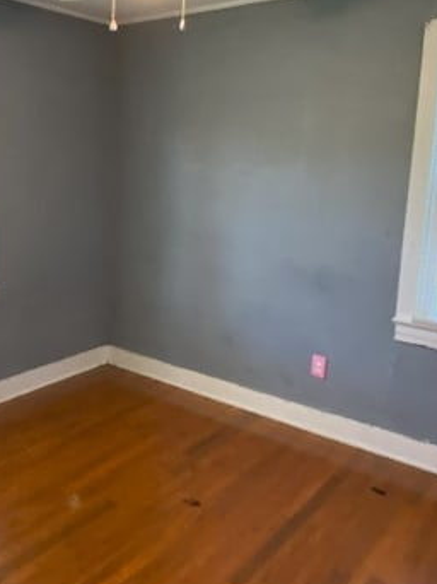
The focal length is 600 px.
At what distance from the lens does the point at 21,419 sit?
337 cm

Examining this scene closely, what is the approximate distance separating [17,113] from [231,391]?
6.91ft

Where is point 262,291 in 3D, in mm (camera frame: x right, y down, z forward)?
(229, -13, 3595)

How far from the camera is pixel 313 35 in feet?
10.4

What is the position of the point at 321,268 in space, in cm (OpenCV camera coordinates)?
(54, -13, 338)

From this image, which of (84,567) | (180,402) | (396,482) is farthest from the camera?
(180,402)

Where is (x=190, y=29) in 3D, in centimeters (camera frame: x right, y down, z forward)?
(-19, -159, 359)

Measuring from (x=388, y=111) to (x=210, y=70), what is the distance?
1.08m

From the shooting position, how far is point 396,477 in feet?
10.2

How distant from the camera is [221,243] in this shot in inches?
146

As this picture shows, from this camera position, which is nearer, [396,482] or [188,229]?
[396,482]

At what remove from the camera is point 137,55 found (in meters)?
3.82

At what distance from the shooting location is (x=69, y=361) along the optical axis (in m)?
4.00

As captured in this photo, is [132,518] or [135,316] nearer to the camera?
[132,518]

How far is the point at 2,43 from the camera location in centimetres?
319

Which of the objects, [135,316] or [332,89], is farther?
[135,316]

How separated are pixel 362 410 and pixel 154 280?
1.55 meters

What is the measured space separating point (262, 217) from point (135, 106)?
3.88ft

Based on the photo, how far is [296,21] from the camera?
322cm

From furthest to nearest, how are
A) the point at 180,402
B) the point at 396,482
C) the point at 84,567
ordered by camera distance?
1. the point at 180,402
2. the point at 396,482
3. the point at 84,567

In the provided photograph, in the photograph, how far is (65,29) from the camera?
3532 millimetres

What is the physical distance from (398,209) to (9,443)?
2318mm

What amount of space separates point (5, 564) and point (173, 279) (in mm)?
2129
